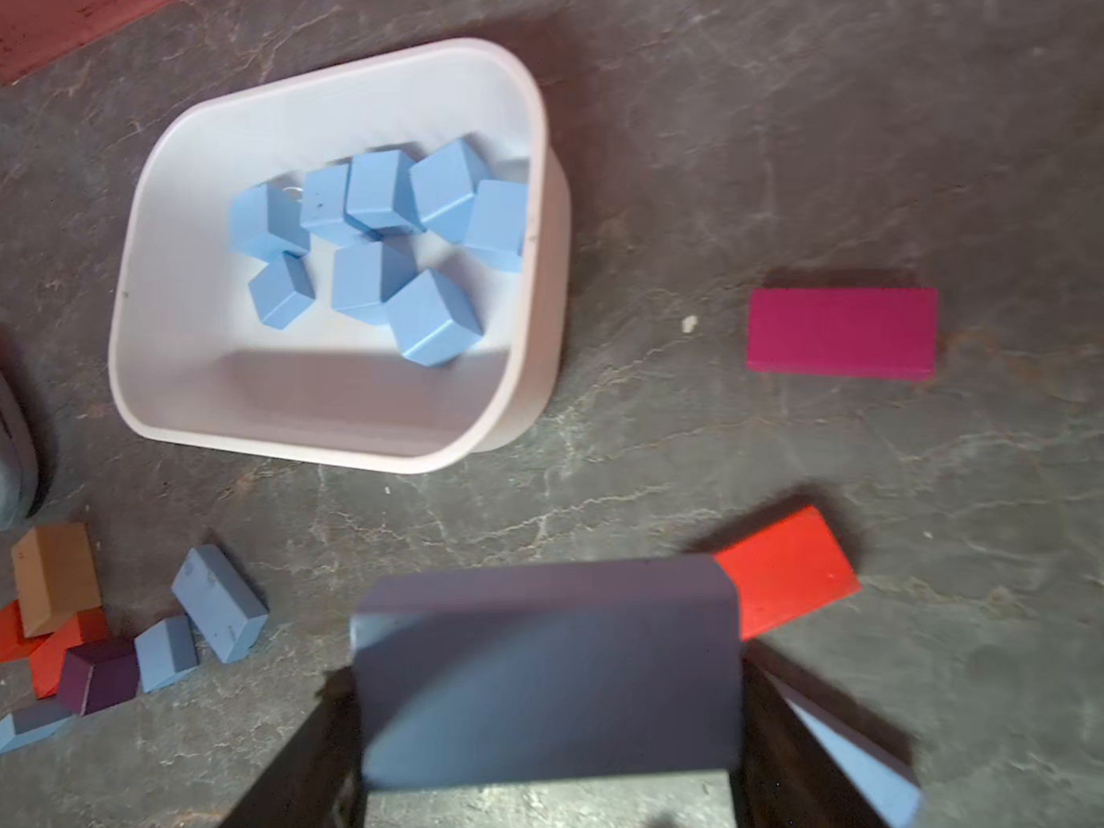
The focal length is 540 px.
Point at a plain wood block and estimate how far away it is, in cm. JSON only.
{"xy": [54, 559], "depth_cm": 35.1}
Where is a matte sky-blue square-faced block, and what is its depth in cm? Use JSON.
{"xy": [447, 175], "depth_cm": 25.1}
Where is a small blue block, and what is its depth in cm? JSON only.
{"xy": [431, 314], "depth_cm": 24.4}
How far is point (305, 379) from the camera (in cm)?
31.0
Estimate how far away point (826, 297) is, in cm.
19.7
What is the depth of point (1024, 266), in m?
0.187
